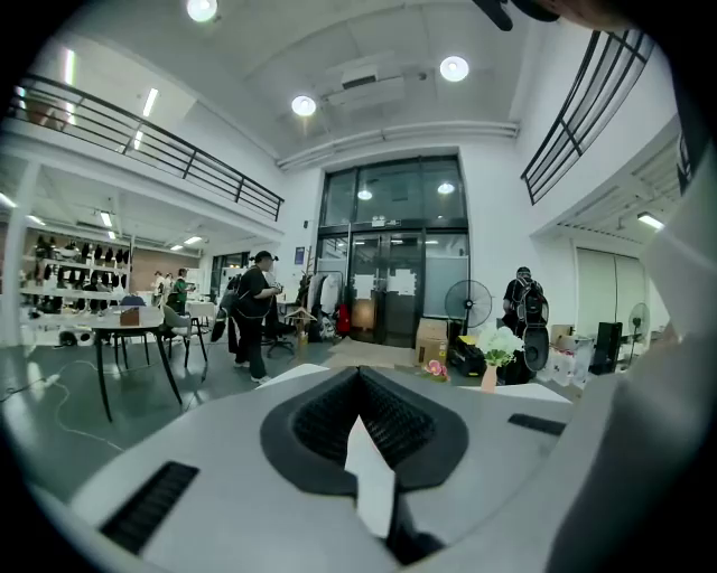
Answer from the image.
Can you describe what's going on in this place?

This is a fisheye view of a bright, high-ceilinged workspace with white walls, a grey-green floor and tall dark-framed glass doors at the back. A few people are standing around, including one in dark clothes on the left and one with a backpack on the right. Tables, chairs, shelves and boxes are spread around the room, and the black and grey gripper fills the foreground.

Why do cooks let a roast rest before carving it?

Resting helps the meat hold on to its juices, so less runs out when it is sliced.

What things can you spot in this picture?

I can see people, tables, chairs, shelves, hanging clothes, glass doors, cardboard boxes, fans, pale flowers in a vase, ceiling lights, black railings and the gripper.

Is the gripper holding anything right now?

No, there is nothing to be seen between its black textured fingers.

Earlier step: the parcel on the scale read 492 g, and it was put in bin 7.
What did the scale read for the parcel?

492 g

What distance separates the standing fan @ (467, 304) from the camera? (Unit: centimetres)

Close to 270 cm.

